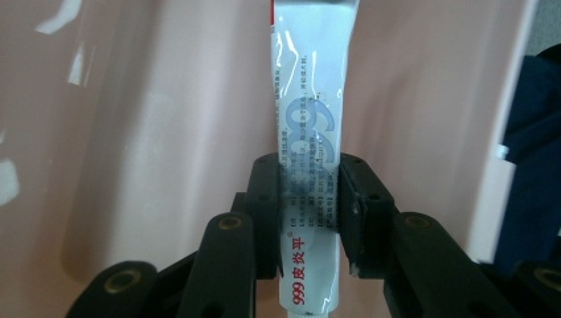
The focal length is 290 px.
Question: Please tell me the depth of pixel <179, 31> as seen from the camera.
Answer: 177 millimetres.

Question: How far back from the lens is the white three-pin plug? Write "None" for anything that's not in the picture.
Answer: None

